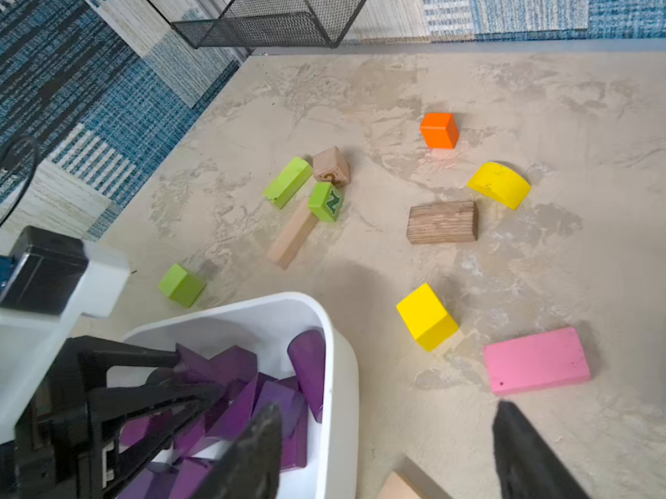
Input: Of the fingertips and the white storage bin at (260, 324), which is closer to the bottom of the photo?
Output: The fingertips are closer to the bottom edge than the white storage bin at (260, 324).
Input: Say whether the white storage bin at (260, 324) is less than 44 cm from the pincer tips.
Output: yes
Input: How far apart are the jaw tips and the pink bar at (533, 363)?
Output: Approximately 17.7 cm.
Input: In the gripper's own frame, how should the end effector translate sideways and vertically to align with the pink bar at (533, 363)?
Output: The sideways and vertical offset from the gripper's axis to the pink bar at (533, 363) is 9.2 cm right and 9.9 cm down.
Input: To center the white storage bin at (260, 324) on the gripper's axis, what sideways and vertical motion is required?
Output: It's 11.3 cm left and 13.3 cm down in the gripper's frame.
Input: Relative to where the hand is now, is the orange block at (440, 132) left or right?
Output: Right, as far as I can tell.
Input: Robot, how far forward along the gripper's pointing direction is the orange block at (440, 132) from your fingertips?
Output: About 30.4 cm.
